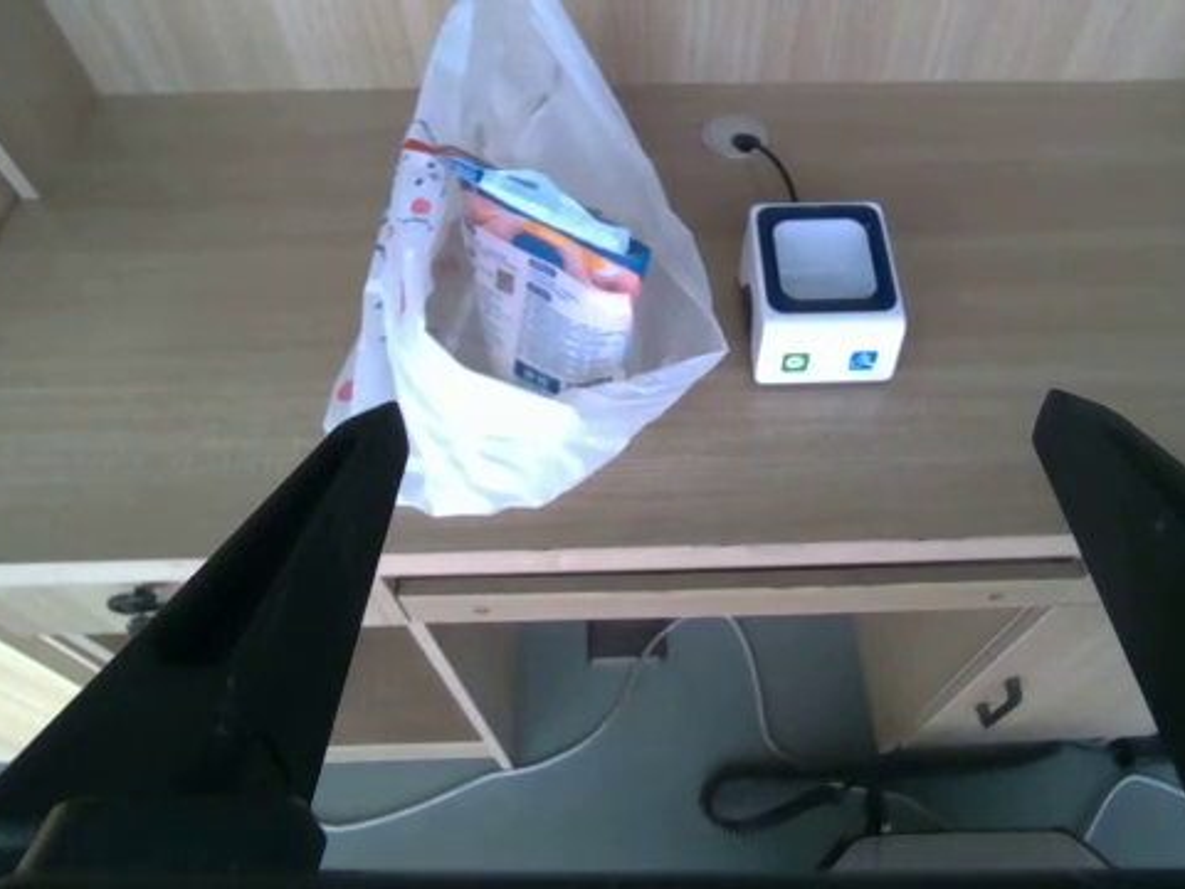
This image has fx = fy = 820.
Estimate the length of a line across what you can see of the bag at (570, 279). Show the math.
Actual span ≈ 20.3 cm
Opposite edges: (382, 225), (714, 321)
Span in the image = √((714 - 382)² + (321 - 225)²) = 346 px
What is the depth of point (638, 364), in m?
0.524
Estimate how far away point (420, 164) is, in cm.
45.7
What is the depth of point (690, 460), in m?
0.526
